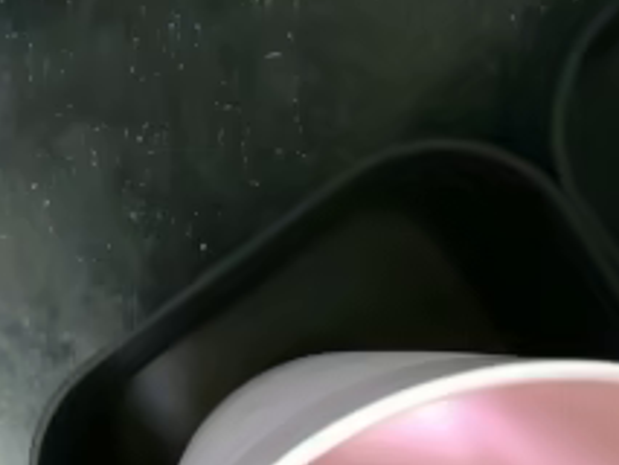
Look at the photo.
how far away is the black tray at (358, 283) from the camera in this shot
Use centimeters. Digits only.

18.1

Depth estimate for the point at (152, 460), please. Use centimeters. Digits only.

17.3

Estimate the real-world distance between the point at (123, 27) and the black tray at (358, 283). Use centimeters. Digits only.

6.4

At what distance from the camera does the point at (59, 10) appear? Use centimeters. Digits only.

17.0

Distance of the point at (21, 382) from the lens? Use centimeters. Digits only.

16.9

